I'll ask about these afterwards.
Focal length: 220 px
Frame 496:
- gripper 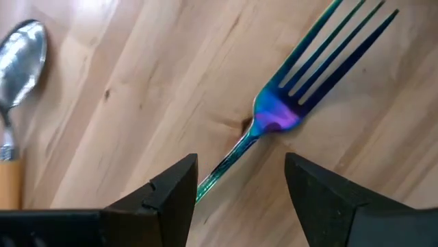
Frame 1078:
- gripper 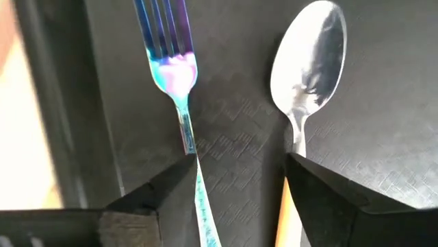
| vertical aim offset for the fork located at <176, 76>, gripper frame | up by 4cm |
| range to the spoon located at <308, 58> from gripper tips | 7cm |
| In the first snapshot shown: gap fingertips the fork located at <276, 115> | 3cm |
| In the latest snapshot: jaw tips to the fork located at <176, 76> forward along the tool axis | 3cm |
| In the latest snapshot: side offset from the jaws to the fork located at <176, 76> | left by 4cm |
